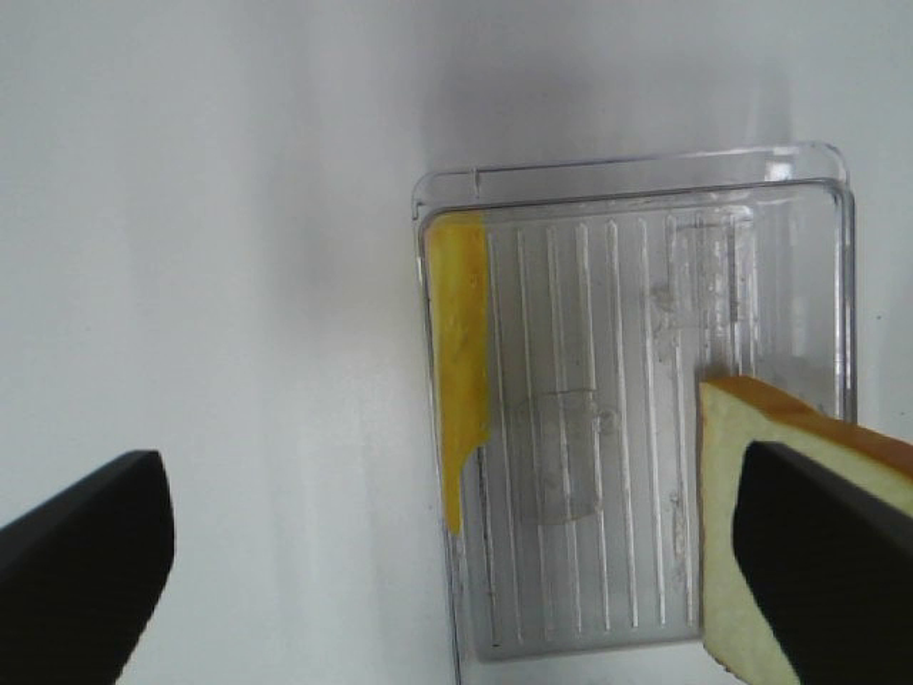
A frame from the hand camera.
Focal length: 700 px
[request] The cheese seen at (460, 358) sideways from the fingers: how far?
[reply] 0.004 meters right
[request] How far ahead of your fingertips is the cheese seen at (460, 358), counting only the way the gripper faces?
[reply] 0.120 meters
